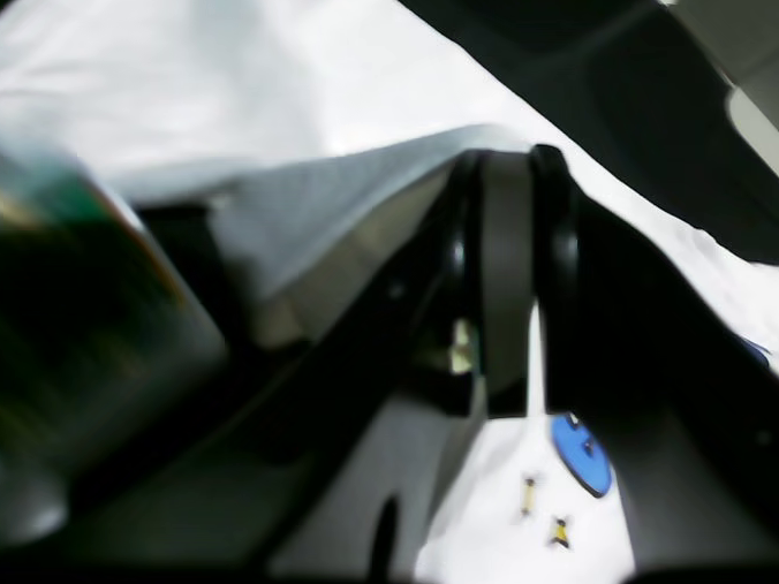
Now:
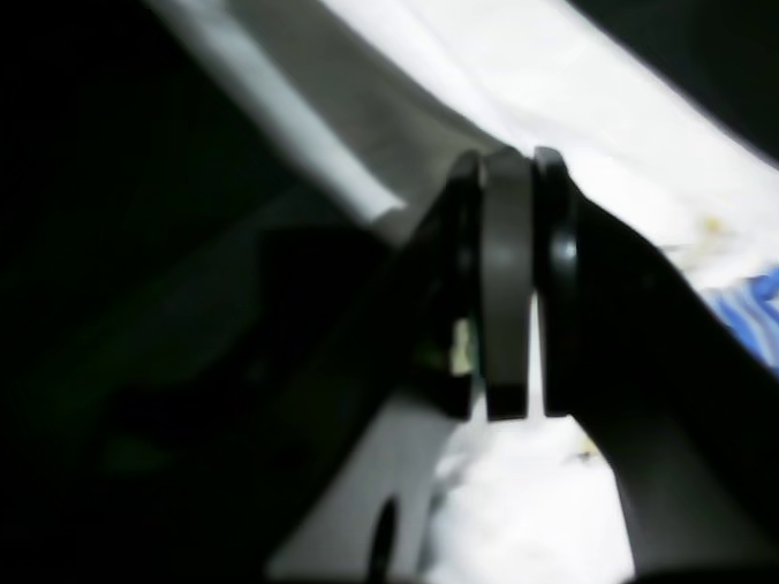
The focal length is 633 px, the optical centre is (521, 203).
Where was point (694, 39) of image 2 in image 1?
[591, 92]
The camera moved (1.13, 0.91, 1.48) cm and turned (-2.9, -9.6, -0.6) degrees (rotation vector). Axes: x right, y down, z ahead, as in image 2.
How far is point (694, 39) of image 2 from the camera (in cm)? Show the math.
In image 1: (591, 92)
Lens distortion: small
With the camera's turn undone = (591, 92) rotated by (2.9, 9.6, 0.6) degrees = (704, 56)
Shift in y = 56 - 39 = 17 px
Pixels from centre = 56 - 203 = -147 px
Depth = (focal length × move down - pixels from centre × move ahead) / shift = (633 × 0.91 - (-147) × 1.48) / 17 = (576.03 - (-217.56)) / 17 = 793.59 / 17 = 46.7 cm
